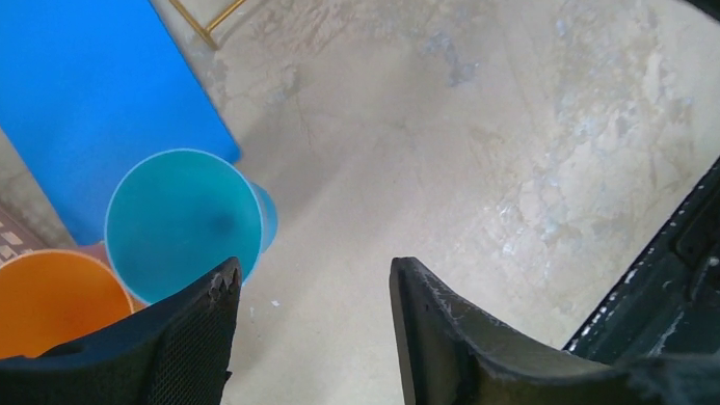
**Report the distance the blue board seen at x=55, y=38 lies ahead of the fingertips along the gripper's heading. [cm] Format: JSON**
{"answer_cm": 26}

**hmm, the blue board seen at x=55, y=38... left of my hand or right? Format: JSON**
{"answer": "left"}

